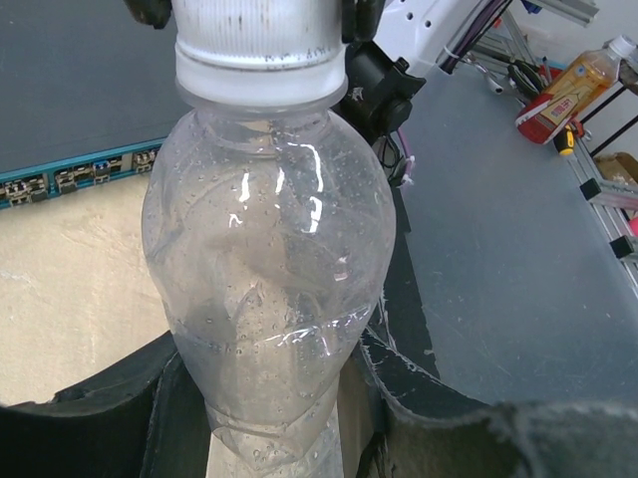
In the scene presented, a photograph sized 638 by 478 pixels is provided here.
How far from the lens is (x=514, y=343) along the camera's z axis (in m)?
0.500

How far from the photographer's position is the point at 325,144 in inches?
3.33

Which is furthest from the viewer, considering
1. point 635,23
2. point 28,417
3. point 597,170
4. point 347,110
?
point 635,23

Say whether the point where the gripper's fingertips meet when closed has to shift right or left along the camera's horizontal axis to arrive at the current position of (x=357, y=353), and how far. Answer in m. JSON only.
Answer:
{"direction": "right", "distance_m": 0.023}

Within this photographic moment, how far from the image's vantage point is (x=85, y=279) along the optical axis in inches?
13.47

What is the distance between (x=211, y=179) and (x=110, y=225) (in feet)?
1.113

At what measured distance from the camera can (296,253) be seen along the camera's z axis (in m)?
0.081

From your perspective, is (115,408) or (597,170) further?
(597,170)

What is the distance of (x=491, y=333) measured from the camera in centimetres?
49.2

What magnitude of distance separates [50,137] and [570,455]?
1.345 feet

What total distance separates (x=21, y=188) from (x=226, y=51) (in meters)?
0.344

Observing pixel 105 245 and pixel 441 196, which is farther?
pixel 441 196

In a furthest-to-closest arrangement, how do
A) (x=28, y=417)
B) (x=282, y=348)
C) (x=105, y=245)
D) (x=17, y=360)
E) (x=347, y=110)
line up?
(x=347, y=110), (x=105, y=245), (x=17, y=360), (x=282, y=348), (x=28, y=417)

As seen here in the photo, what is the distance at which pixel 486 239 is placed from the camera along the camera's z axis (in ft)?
1.883

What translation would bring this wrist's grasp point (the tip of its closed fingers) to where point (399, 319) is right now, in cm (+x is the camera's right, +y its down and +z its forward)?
(9.6, 5.8, 30.0)

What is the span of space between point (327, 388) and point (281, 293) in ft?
0.106

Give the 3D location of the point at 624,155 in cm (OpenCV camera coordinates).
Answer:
(148.8, -40.6, 214.7)

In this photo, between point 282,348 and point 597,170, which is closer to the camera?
point 282,348

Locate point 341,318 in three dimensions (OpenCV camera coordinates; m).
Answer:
(0.005, 0.017, 0.092)

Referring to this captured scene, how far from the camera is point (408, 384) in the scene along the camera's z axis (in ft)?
0.266

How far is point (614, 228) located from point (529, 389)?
0.401m

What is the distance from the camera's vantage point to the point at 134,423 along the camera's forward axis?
0.209 ft

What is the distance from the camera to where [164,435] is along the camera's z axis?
0.078m

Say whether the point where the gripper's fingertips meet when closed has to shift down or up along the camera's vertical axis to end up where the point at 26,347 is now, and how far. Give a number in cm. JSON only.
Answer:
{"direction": "down", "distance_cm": 5.4}

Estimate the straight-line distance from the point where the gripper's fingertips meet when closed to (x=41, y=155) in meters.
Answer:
0.297

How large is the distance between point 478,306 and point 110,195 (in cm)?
41.4

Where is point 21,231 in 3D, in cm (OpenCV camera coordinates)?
(-24.5, -0.6, 34.0)
